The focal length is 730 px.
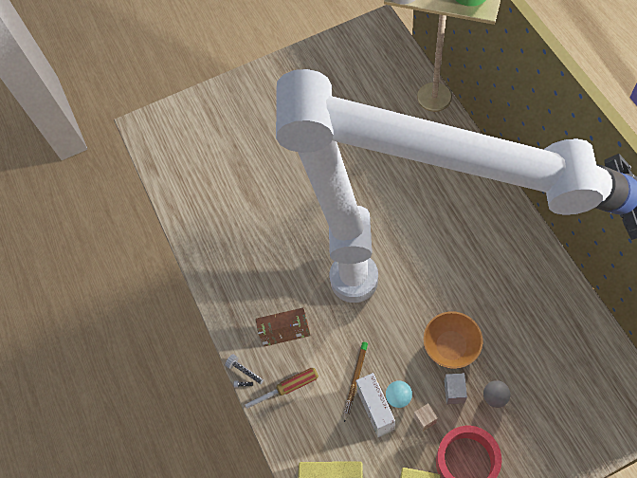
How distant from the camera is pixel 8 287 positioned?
7.009ft

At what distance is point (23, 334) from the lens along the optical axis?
207.0 cm

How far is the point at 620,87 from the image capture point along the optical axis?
2271mm

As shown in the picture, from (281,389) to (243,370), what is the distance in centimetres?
7.3

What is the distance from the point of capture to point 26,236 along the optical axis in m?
2.205

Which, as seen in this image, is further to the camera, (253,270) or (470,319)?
(253,270)

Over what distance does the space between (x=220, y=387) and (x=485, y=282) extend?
932 millimetres

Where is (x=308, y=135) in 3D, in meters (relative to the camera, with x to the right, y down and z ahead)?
(-0.011, -0.116, 0.825)

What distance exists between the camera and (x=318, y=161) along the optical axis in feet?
2.935

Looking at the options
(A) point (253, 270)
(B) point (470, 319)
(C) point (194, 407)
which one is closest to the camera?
(B) point (470, 319)

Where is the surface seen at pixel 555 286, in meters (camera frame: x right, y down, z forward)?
(0.413, 0.083, 1.261)

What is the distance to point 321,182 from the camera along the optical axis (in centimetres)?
94.0

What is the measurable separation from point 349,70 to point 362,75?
0.098 feet

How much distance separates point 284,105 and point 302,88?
0.091ft

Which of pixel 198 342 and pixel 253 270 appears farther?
pixel 198 342

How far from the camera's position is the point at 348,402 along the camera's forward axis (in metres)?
1.194

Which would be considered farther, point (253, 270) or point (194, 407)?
point (194, 407)

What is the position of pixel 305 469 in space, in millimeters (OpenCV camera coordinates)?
(-20, 357, 1138)

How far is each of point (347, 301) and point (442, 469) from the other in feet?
1.070

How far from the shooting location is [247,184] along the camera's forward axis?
1.402 metres

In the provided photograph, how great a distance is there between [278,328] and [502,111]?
2.093 feet

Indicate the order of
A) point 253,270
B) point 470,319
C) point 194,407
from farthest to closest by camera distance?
point 194,407 > point 253,270 > point 470,319

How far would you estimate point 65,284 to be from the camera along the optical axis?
212.7cm
